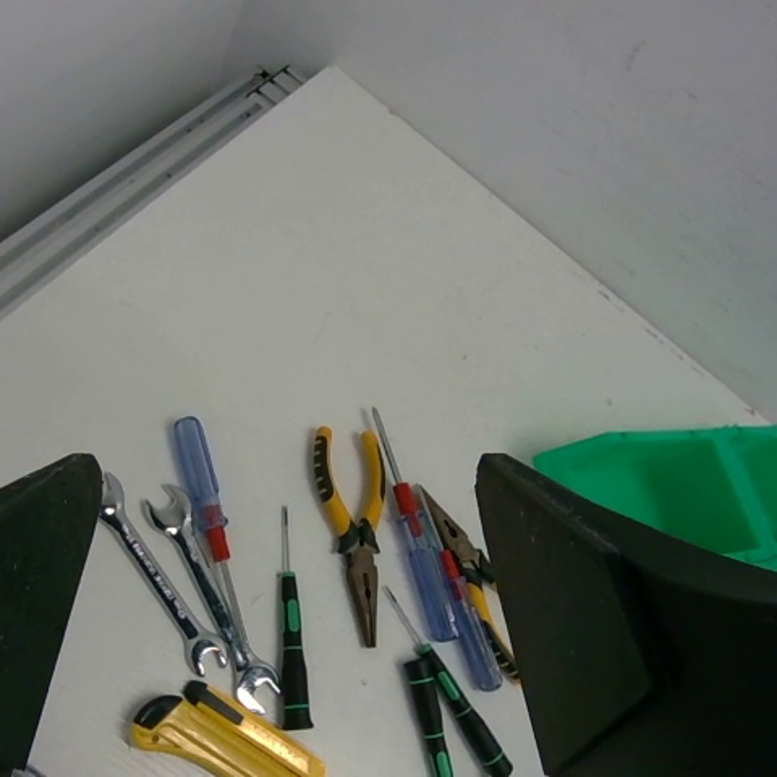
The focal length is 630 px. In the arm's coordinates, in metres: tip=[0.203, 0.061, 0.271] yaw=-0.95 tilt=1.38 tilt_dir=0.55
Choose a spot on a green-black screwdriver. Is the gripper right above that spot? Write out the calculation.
Green-black screwdriver: pixel (475, 729)
Where the gripper would land: (132, 627)
Gap right in the image ≈ 0.237 m
Gap up in the image ≈ -0.056 m
Image right, in the arm's axes = (cos(yaw), sin(yaw)) = (cos(-0.95), sin(-0.95)) = (0.582, -0.813)
Image up, in the arm's axes = (-sin(yaw), cos(yaw)) = (0.813, 0.582)
Move = gap right * image right + gap up * image up = 0.237 * (0.582, -0.813) + (-0.056) * (0.813, 0.582) = (0.092, -0.225) m
New position = tip + move = (0.203, 0.061) + (0.092, -0.225) = (0.295, -0.164) m
Length of the move = sqrt(0.092^2 + (-0.225)^2) = 0.243 m
Lined up (within 0.02 m)? 0.243 >= 0.02, so no
